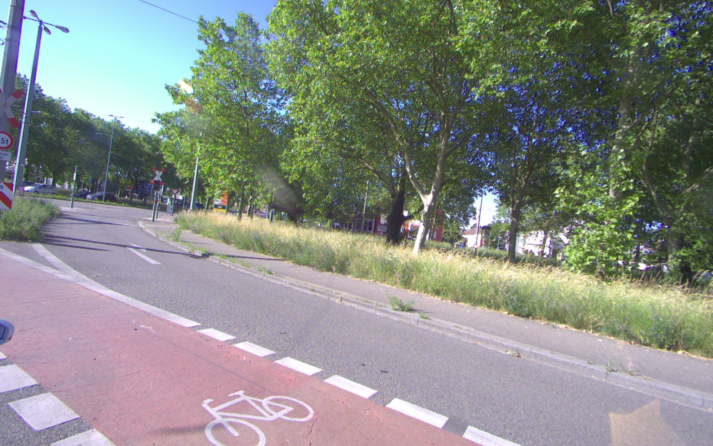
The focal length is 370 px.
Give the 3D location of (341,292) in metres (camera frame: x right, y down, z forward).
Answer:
(-0.39, 1.37, 8.71)

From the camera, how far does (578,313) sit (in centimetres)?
764

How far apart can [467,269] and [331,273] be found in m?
4.14

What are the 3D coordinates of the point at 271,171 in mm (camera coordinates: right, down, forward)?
(-5832, -4011, 24658)

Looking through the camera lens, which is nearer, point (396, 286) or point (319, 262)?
point (396, 286)

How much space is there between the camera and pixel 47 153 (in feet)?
196

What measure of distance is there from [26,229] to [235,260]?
6.13 m

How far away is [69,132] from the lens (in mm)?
68249

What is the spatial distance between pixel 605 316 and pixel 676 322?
1100mm

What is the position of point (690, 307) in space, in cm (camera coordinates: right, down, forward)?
(596, 129, 656)

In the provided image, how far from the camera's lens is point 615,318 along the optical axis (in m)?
7.39

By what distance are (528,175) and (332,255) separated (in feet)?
73.8

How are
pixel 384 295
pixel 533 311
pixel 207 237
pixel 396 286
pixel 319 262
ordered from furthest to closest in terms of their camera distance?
1. pixel 207 237
2. pixel 319 262
3. pixel 396 286
4. pixel 384 295
5. pixel 533 311

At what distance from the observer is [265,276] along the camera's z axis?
401 inches

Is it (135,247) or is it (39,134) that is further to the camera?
(39,134)

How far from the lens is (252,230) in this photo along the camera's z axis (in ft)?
57.7

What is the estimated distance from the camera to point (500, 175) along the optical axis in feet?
115

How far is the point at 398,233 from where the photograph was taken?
102 feet

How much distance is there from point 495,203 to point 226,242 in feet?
138

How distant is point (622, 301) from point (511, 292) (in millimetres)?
2160

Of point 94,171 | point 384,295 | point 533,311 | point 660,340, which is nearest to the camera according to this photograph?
point 660,340

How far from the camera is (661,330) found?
6602 mm

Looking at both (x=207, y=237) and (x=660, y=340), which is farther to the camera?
(x=207, y=237)
